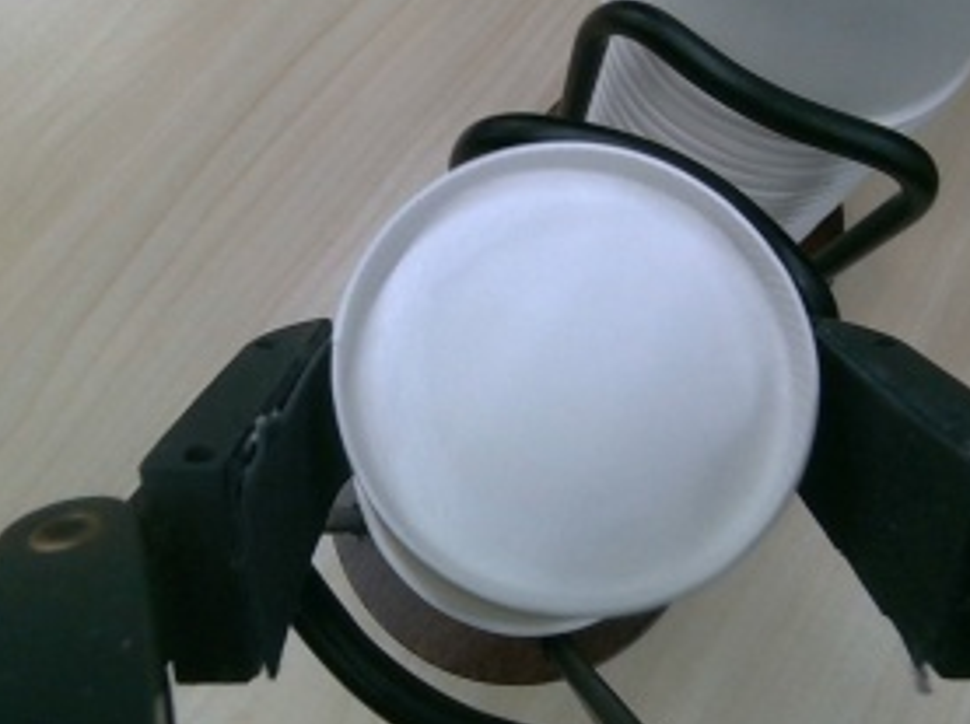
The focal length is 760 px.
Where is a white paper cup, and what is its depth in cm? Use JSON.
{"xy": [579, 368], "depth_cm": 8.2}
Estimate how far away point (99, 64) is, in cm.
26.4
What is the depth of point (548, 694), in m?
0.21
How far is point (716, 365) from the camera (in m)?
0.08
